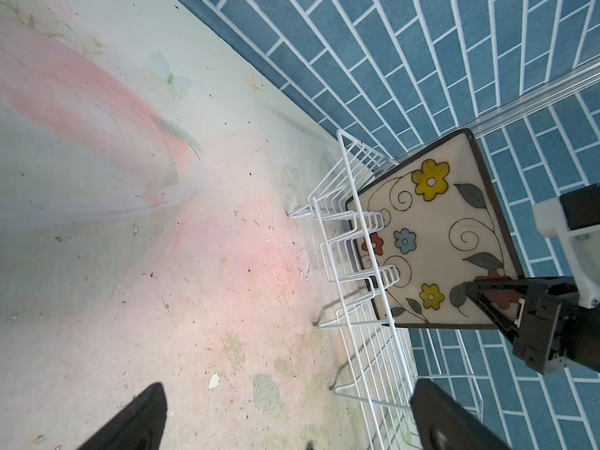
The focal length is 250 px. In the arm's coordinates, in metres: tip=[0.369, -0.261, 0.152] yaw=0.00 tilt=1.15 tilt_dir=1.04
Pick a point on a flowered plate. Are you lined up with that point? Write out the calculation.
Flowered plate: pixel (441, 241)
Where the gripper would land if lowered straight down: (133, 385)
Gap right in the image ~ 0.287 m
Gap up in the image ~ 0.156 m
Image right, in the arm's axes = (cos(yaw), sin(yaw)) = (cos(0.00), sin(0.00)) = (1.000, 0.000)
Image up, in the arm's axes = (-sin(yaw), cos(yaw)) = (0.000, 1.000)
Move = gap right * image right + gap up * image up = 0.287 * (1.000, 0.000) + 0.156 * (0.000, 1.000) = (0.287, 0.156) m
New position = tip + move = (0.369, -0.261) + (0.287, 0.156) = (0.656, -0.105) m
Distance to move = sqrt(0.287**2 + 0.156**2) = 0.327 m
Lined up (within 0.02 m)? 0.327 >= 0.02, so no
